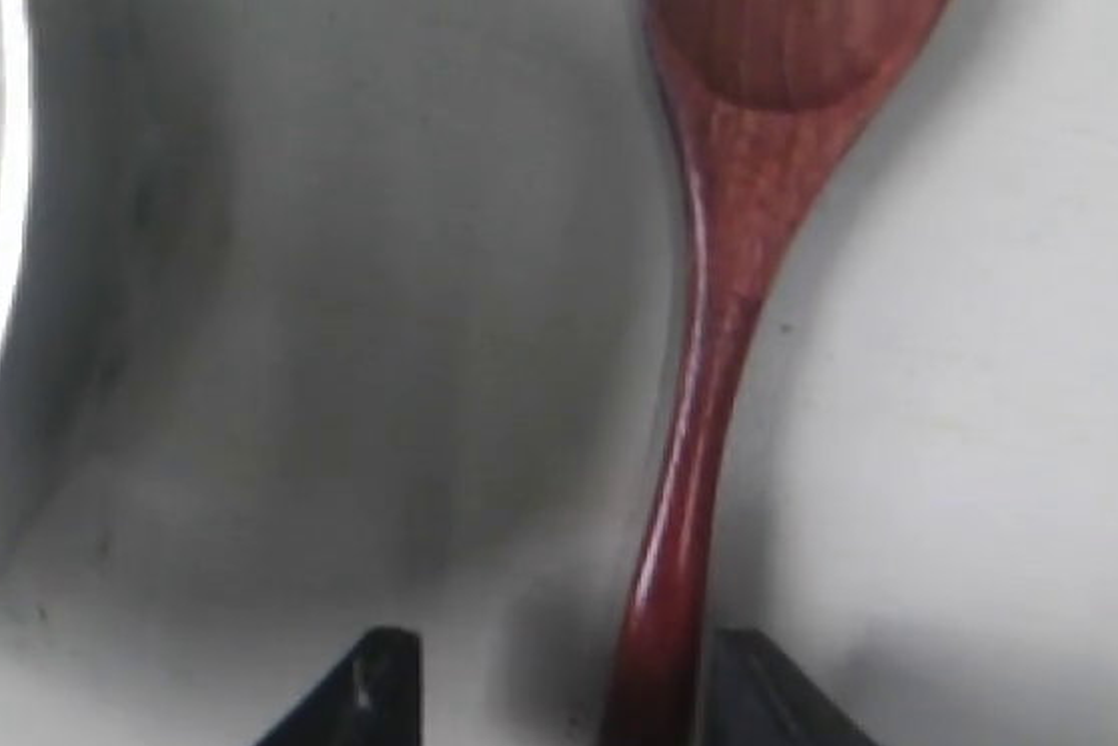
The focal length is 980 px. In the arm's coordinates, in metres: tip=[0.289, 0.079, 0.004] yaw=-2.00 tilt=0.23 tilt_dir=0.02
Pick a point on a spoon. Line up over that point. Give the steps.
Spoon: at (774, 81)
Where the gripper would land: (582, 636)
Offset right in the picture ≈ 0.022 m
Offset up in the picture ≈ 0.075 m
Picture right, in the arm's axes = (cos(yaw), sin(yaw)) = (cos(-2.00), sin(-2.00)) = (-0.416, -0.909)
Picture up, in the arm's axes = (-sin(yaw), cos(yaw)) = (0.909, -0.416)
Move = offset right * picture right + offset up * picture up = 0.022 * (-0.416, -0.909) + 0.075 * (0.909, -0.416) = (0.059, -0.051) m
New position = tip + move = (0.289, 0.079) + (0.059, -0.051) = (0.348, 0.028) m
Length of the move = sqrt(0.059^2 + (-0.051)^2) = 0.078 m
Lined up to begin with (within 0.02 m)? 0.078 >= 0.02, so no
